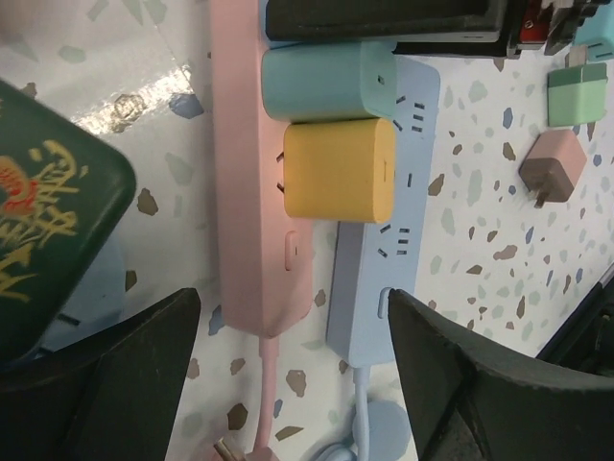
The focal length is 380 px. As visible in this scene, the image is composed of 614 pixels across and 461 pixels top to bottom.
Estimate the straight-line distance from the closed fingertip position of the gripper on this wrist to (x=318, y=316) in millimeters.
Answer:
84

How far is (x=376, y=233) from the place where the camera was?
8.08 inches

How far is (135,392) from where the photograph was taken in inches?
3.70

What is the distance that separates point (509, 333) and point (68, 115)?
0.35 meters

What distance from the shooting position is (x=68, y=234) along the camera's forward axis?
0.08 m

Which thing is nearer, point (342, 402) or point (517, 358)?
point (517, 358)

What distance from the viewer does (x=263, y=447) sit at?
0.18 meters

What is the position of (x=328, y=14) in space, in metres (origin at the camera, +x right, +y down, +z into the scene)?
(0.005, -0.070, 0.119)

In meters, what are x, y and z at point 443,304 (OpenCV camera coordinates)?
(0.098, 0.054, 0.281)

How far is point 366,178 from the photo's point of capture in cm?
13.8

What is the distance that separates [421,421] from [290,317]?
0.243ft

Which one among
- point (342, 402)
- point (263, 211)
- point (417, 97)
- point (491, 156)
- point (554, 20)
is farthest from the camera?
point (491, 156)

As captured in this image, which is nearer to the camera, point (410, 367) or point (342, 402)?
point (410, 367)

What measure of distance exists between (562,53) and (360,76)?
0.28 metres

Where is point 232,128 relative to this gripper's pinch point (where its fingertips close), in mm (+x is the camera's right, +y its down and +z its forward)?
(-24, -66, 0)

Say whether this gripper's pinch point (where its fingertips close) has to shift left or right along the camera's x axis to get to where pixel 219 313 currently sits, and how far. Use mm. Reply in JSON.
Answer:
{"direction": "left", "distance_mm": 41}

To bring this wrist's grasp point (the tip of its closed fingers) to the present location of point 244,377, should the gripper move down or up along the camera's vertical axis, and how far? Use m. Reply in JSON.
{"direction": "down", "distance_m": 0.056}

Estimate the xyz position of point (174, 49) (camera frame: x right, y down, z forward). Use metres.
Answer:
(-0.063, -0.084, 0.168)

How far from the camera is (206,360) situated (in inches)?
7.74

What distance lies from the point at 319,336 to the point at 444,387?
14.8cm

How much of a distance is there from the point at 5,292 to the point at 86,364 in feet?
0.08

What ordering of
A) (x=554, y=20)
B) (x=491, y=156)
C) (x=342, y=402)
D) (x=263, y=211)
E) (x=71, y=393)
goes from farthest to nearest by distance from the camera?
(x=491, y=156), (x=342, y=402), (x=263, y=211), (x=554, y=20), (x=71, y=393)

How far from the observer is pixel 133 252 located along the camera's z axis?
172 millimetres

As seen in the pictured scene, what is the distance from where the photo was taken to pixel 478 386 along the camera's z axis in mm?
70

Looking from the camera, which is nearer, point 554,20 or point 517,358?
point 517,358

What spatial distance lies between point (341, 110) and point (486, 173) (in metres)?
0.20

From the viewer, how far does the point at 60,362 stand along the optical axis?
0.08 metres
